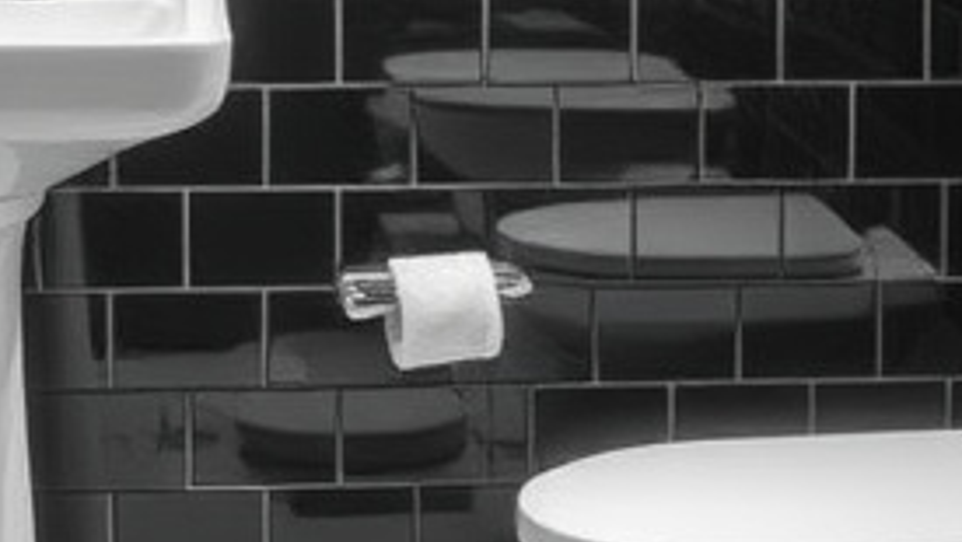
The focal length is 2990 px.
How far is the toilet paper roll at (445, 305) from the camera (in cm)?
300.0
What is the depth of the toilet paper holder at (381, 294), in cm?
306.1
